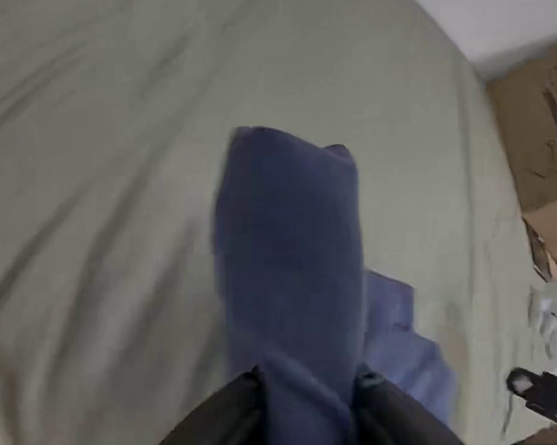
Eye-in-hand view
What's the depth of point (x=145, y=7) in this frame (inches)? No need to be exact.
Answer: That's 11 inches.
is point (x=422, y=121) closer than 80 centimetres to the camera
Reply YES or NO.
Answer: YES.
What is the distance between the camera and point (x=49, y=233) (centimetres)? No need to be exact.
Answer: I'd say 20 centimetres.
